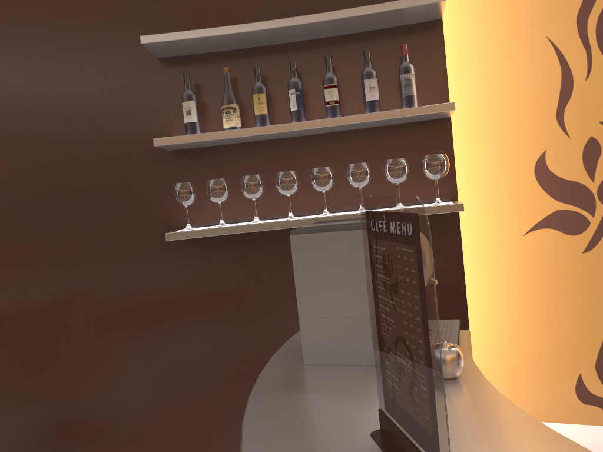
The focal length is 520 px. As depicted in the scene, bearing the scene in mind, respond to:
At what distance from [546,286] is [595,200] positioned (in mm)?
559

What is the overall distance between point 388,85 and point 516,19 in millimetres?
1091

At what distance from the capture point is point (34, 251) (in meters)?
2.52

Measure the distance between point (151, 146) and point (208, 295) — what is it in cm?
78

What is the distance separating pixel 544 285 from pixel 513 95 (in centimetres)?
112

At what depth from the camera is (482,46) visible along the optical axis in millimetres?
3045

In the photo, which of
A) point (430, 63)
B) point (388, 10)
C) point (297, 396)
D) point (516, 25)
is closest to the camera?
point (297, 396)

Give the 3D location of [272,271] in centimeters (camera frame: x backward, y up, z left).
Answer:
(-258, -22, 14)

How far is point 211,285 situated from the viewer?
260 cm

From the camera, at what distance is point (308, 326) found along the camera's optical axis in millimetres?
1294

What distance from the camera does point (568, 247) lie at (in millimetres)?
2982

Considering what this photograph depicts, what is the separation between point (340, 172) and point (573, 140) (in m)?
1.41

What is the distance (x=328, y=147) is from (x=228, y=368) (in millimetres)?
1209

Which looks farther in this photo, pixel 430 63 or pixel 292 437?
pixel 430 63

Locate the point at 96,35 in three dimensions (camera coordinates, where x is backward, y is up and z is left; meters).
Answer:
(-2.50, 0.91, 0.98)

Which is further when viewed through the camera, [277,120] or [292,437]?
[277,120]

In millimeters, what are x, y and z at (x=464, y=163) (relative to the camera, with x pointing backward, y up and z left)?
(-3149, 378, -982)

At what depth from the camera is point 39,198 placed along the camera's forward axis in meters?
2.51

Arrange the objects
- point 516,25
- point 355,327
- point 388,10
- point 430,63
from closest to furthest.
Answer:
point 355,327, point 388,10, point 430,63, point 516,25

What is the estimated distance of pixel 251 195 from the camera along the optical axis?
239 cm

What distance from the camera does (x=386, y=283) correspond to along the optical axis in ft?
2.67

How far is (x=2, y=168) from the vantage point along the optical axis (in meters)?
2.48

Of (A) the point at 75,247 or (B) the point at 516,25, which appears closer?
(A) the point at 75,247
